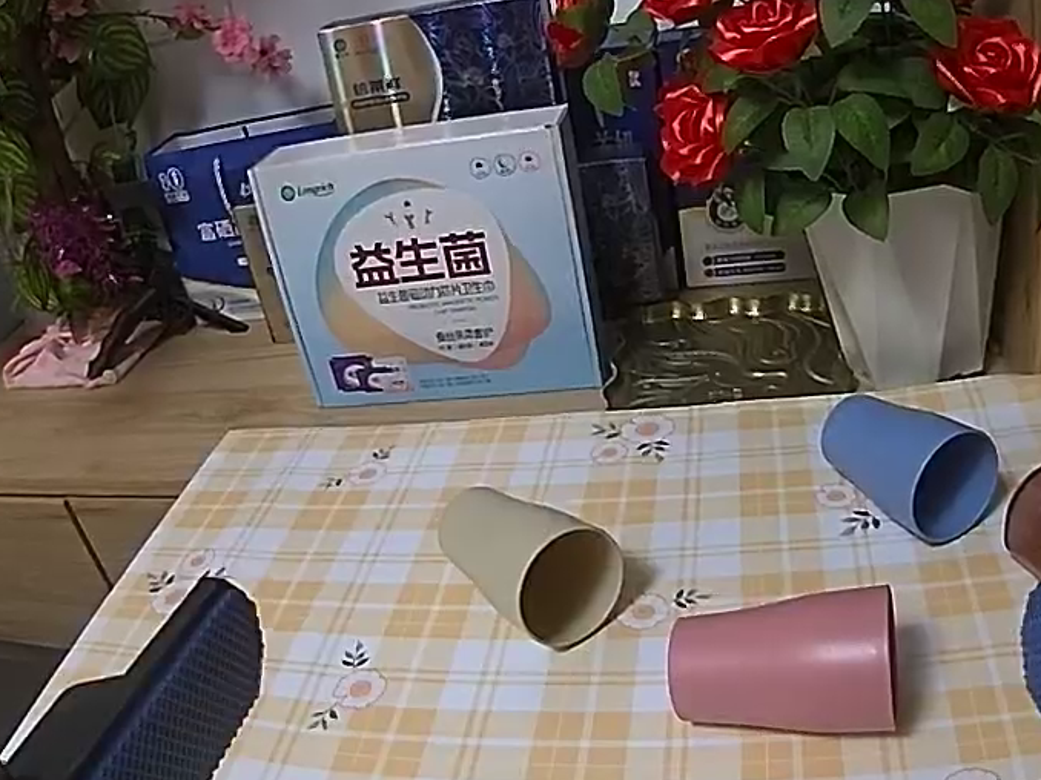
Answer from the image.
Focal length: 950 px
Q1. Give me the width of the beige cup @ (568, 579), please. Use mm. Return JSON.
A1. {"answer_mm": 63}

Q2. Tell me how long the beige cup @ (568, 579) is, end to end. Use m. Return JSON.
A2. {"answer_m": 0.119}

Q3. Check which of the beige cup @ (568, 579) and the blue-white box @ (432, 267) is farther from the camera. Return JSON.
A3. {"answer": "blue-white box"}

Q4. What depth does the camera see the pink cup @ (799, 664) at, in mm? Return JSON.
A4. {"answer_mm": 404}

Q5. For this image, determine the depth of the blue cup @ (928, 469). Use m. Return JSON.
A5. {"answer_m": 0.571}

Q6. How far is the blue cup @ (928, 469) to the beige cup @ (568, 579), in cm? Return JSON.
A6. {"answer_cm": 23.3}

